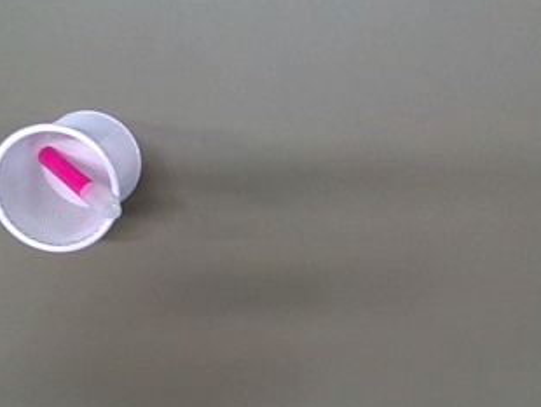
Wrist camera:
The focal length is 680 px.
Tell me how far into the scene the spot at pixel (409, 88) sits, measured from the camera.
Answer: roughly 54.0 cm
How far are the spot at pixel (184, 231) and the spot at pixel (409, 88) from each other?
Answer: roughly 22.0 cm
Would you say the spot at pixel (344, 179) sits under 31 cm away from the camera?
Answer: no
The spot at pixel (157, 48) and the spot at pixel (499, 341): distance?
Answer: roughly 38.7 cm
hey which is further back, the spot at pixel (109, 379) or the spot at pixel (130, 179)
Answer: the spot at pixel (109, 379)
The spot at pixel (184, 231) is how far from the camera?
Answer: roughly 57.5 cm
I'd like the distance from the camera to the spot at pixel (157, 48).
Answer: roughly 53.5 cm
